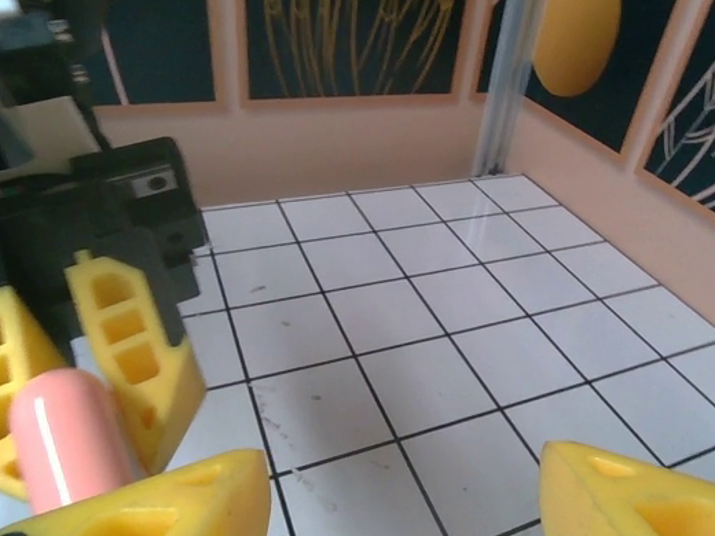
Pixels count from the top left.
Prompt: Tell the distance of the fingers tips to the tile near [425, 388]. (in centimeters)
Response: Around 40.3 cm, I'd say.

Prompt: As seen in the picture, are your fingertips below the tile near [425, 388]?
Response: Yes.

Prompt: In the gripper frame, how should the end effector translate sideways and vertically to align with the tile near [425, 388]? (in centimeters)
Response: Move the gripper 2.9 cm right and 23.8 cm down.

